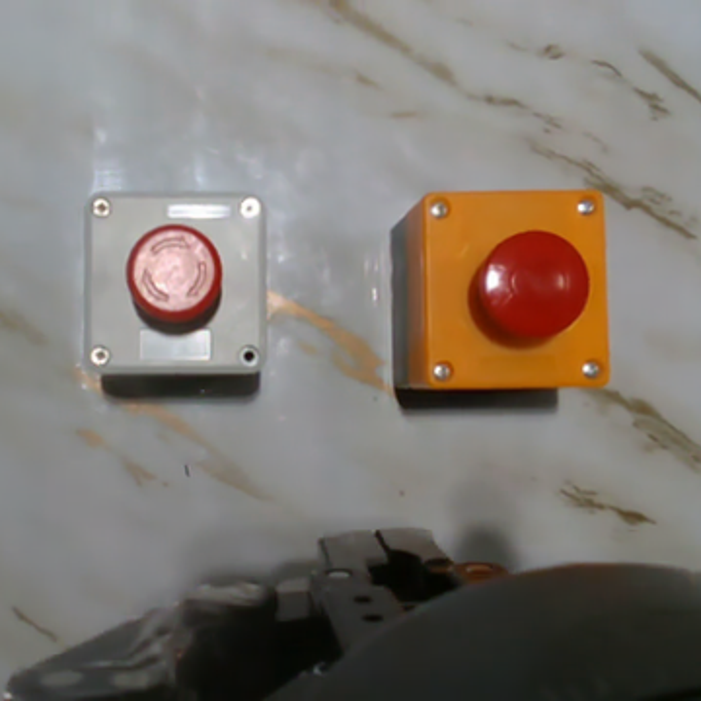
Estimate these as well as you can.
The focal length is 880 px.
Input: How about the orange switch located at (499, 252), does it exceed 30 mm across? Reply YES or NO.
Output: YES
